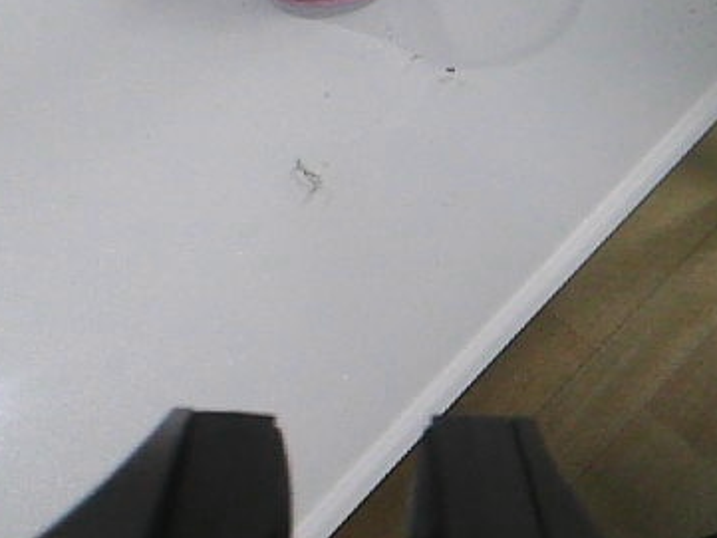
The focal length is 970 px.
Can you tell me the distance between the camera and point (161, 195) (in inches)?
14.98

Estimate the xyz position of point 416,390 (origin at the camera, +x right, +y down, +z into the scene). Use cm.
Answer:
(2.0, 4.2, 33.5)

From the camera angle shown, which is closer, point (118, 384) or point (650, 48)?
point (118, 384)

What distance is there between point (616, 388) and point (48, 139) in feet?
2.772

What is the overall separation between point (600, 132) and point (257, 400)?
16.6cm

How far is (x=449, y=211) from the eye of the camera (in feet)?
1.201

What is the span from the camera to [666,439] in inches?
42.37

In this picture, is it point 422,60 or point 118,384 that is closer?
point 118,384

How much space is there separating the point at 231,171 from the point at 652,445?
0.818m

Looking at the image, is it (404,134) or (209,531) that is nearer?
(209,531)

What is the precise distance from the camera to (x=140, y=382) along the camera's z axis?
0.345 meters

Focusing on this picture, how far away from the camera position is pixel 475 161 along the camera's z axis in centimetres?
37.5

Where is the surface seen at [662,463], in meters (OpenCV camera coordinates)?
(0.330, 0.211, 1.066)

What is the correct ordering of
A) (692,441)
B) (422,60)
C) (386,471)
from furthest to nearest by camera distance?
(692,441) > (422,60) > (386,471)

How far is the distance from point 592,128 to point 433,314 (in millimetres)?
100

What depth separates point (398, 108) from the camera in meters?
0.390

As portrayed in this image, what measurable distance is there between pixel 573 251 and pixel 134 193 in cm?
17.0

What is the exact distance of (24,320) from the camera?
0.361 m

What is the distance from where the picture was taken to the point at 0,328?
36.0 cm

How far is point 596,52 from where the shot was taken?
1.292 ft

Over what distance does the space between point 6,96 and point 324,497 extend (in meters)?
0.220

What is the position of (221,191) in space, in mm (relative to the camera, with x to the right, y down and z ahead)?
(-53, -30, 379)

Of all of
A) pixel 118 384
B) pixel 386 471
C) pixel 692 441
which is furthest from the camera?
pixel 692 441
